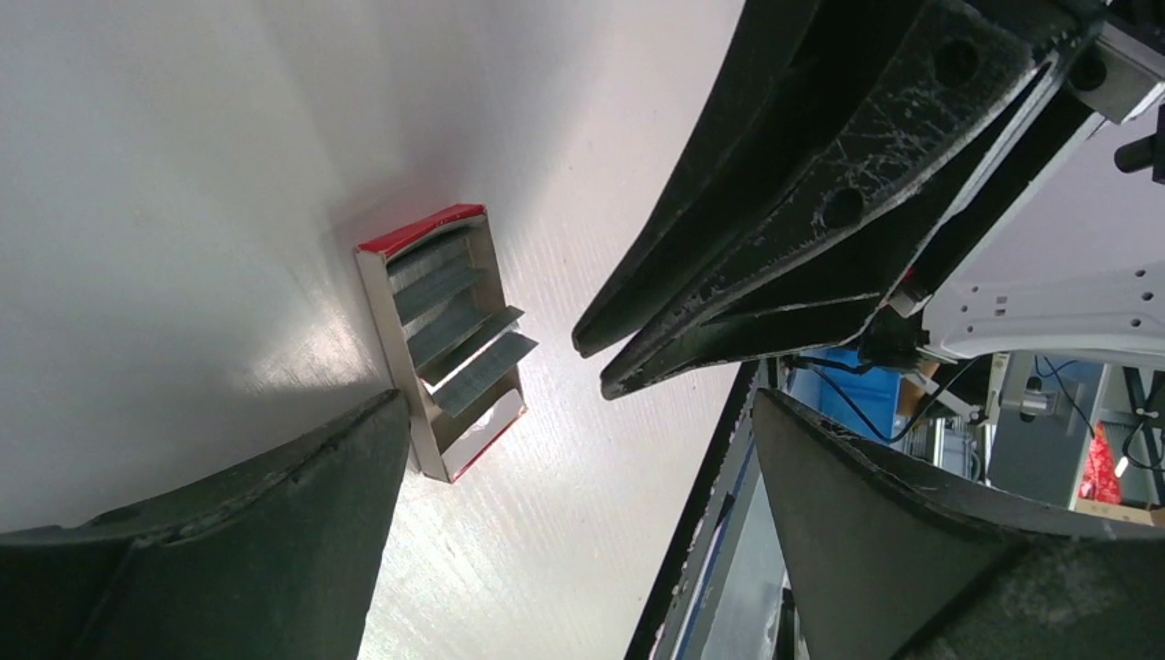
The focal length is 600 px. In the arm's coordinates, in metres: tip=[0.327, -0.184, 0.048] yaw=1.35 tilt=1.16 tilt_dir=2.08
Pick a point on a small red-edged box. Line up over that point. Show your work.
Small red-edged box: pixel (455, 344)
Going straight down, the gripper lands at: (485, 386)
Gap right in the picture ≈ -0.005 m
Gap up in the picture ≈ 0.012 m
Picture right, in the arm's axes = (cos(yaw), sin(yaw)) = (cos(1.35), sin(1.35)) = (0.219, 0.976)
Picture up, in the arm's axes = (-sin(yaw), cos(yaw)) = (-0.976, 0.219)
Move = gap right × picture right + gap up × picture up = -0.005 × (0.219, 0.976) + 0.012 × (-0.976, 0.219) = (-0.013, -0.002) m
New position = tip + move = (0.327, -0.184) + (-0.013, -0.002) = (0.314, -0.186) m
Distance to move = √((-0.013)² + (-0.002)²) = 0.013 m
Lined up to begin with (within 0.02 m)? 0.013 < 0.02, so yes
